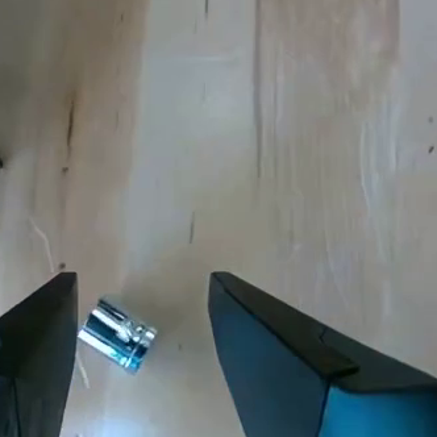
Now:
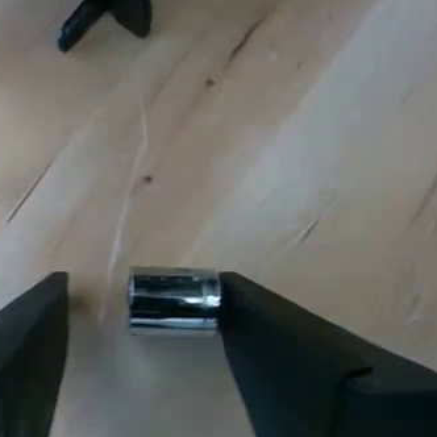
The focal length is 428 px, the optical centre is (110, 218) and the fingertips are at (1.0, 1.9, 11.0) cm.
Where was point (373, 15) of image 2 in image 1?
[146, 49]
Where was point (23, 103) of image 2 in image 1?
out of view
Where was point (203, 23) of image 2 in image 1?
[36, 128]
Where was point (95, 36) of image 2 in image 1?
out of view
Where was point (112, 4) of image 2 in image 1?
out of view
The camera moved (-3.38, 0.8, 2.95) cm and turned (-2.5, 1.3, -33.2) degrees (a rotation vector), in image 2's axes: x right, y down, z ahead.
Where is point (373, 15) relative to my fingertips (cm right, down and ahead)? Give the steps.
Same point in image 1: (146, 49)
Lens distortion: small
With the camera's turn undone = (146, 49) rotated by (2.5, -1.3, 33.2) degrees = (230, 74)
Parallax in x = 230 − 373 = -143 px
Pixels from centre = 230 − 110 = 120 px
Depth = (focal length × move right − pixels from centre × move ahead) / parallax = (428 × (-3.38) − 120 × 2.95) / (-143) = (-1446.64 − 354) / (-143) = -1800.64 / (-143) = 12.6 cm
Right of the camera = (x − centre x) × depth / focal length = (373 − 110) × 12.6 / 428 = 7.7 cm
Down from the camera = (y − centre y) × depth / focal length = (15 − 218) × 12.6 / 428 = -6.0 cm
Offset = (right, down, depth) − fingertips = (7.7, -6.0, 12.6) − (1.0, 1.9, 11.0) = (6.7, -7.9, 1.6) cm
If I closed now, would that point be between the fingertips? no
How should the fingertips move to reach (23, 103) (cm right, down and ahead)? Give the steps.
Same point in image 1: out of view, so can't triangulate
Estimated depth ≈ 11.9 cm
Right of the camera = (x − centre x) × depth / focal length = (23 − 110) × 11.9 / 428 = -2.4 cm
Down from the camera = (y − centre y) × depth / focal length = (103 − 218) × 11.9 / 428 = -3.2 cm
Offset = (right, down, depth) − fingertips = (-2.4, -3.2, 11.9) − (1.0, 1.9, 11.0) = (-3.4, -5.1, 0.9) cm
If I closed now, would that point be between the fingertips? no
